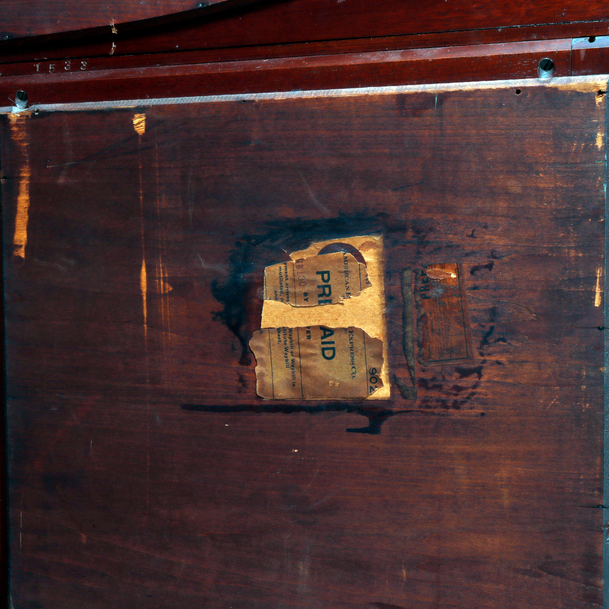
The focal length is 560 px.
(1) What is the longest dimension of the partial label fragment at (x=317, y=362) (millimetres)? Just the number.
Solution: 80
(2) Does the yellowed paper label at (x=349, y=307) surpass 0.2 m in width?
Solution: no
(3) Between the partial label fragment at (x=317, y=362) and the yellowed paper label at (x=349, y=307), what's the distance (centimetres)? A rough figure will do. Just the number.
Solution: 4
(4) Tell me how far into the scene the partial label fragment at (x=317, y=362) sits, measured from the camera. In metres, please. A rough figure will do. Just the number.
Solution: 0.35
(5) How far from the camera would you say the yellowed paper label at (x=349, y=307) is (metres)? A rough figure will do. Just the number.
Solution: 0.35
